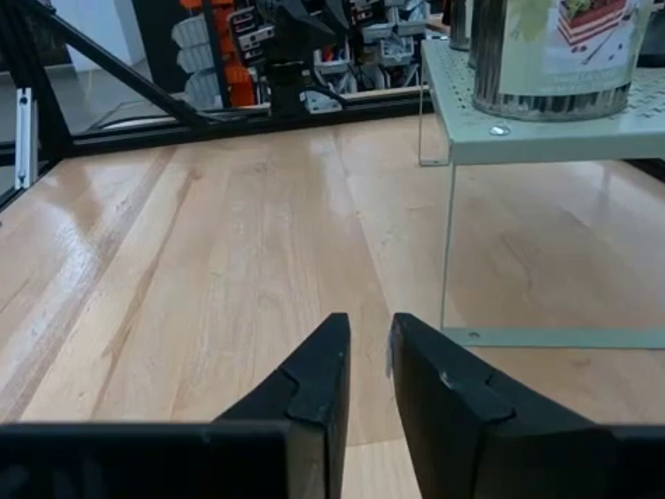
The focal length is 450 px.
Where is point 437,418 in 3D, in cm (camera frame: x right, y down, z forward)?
(1.7, 2.7, 7.3)

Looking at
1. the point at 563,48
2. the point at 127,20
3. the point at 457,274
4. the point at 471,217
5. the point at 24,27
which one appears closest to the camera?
the point at 563,48

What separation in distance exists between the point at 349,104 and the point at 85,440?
2.467 feet

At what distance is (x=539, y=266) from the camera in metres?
0.355

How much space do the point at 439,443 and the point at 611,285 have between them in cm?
31.2

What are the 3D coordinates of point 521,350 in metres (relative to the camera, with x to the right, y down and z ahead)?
(0.117, 0.063, 0.281)

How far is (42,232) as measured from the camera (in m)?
0.484

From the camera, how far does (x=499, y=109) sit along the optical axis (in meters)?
0.237

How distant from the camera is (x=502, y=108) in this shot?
23.5 cm

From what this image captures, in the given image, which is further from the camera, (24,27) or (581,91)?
(24,27)

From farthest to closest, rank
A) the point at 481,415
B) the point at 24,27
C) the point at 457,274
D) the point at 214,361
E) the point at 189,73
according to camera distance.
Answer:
the point at 189,73
the point at 24,27
the point at 457,274
the point at 214,361
the point at 481,415

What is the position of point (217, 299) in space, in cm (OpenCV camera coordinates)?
(-9.1, 4.0, 35.3)

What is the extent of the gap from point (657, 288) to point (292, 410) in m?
0.350

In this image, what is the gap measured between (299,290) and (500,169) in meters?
0.294

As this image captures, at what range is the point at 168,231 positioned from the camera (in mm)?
457

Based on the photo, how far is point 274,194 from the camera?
1.672 feet

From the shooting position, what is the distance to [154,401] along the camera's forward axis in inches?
10.72

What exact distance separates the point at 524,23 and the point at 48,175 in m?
0.668

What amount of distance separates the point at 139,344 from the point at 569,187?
42.6 centimetres

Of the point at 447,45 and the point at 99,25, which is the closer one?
the point at 447,45

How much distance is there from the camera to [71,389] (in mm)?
286

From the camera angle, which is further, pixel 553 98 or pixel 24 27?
pixel 24 27

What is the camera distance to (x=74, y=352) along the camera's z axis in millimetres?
314
